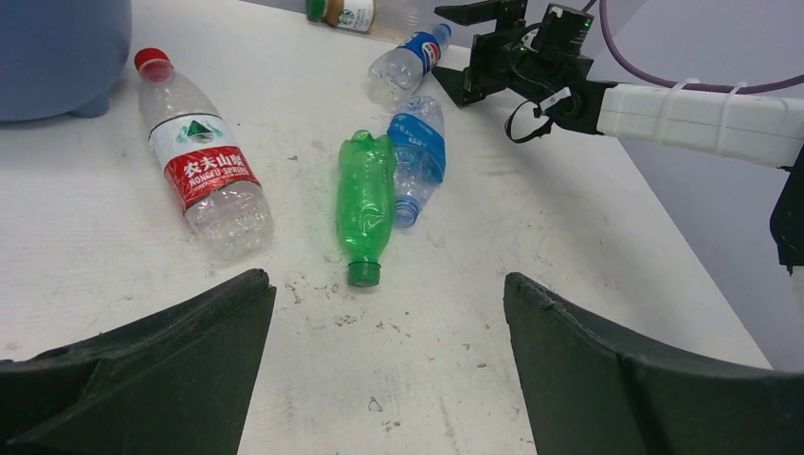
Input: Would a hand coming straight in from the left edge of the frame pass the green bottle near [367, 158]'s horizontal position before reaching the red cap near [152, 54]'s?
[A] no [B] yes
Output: A
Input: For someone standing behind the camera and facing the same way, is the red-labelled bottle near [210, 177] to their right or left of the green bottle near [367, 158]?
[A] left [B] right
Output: A
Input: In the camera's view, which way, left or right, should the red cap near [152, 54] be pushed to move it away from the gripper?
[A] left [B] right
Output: A
